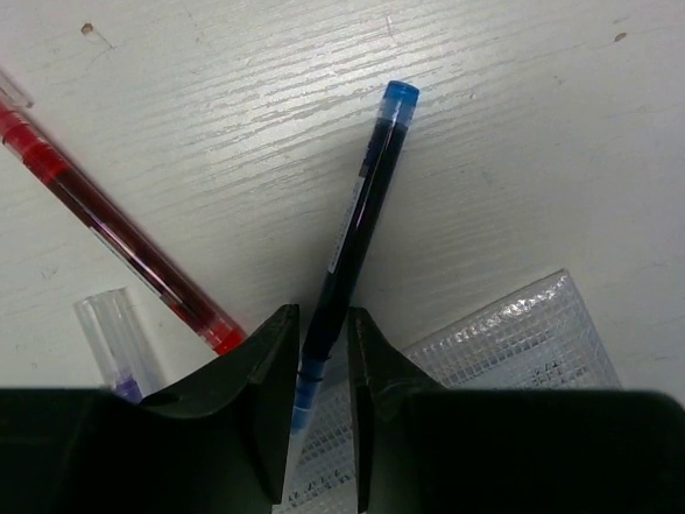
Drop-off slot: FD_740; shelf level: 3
What is the direct line distance between point (525,370) and the red pen located at (103,222)? [cm] Leave out the unit.
Answer:
14.4
What depth does the camera see point (211,120) at? [cm] Leave out the unit.
Answer:
13.8
From the viewpoint of this shot, is point (410,273) under 9 cm away? True or false?
Answer:
False
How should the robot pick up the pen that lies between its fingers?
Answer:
Grip gently around the barrel.
Need depth of the blue pen located at (365,204) from the camera. [cm] Leave out the unit.
Answer:
13.8
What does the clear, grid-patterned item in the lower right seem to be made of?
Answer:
It seems to be made of clear, flexible plastic.
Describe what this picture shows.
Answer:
Two black gripper fingers reach toward pens lying on a pale, scuffed surface, next to a clear plastic item with a grid texture.
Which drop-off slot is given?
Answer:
The drop-off slot is FD_740.
